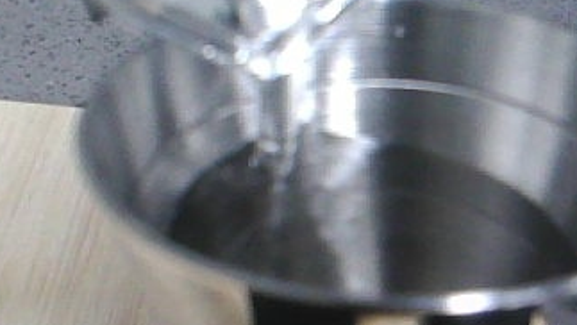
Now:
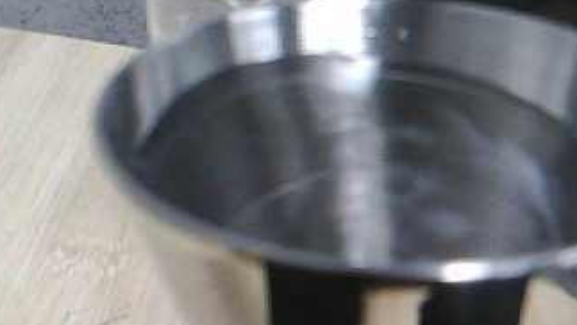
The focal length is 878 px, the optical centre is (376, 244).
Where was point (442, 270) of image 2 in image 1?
moved
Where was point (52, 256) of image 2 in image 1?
out of view
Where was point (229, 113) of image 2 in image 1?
moved
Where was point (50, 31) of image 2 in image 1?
out of view
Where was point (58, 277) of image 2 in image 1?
out of view
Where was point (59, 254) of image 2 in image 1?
out of view
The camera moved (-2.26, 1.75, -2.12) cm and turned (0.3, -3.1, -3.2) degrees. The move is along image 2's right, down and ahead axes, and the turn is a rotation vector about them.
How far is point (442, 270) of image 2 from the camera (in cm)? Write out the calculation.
In image 1: it moved, so can't triangulate
Depth by eye ≈ 5.5 cm
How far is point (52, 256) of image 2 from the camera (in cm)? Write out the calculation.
In image 1: out of view, so can't triangulate
Depth by eye ≈ 23.6 cm
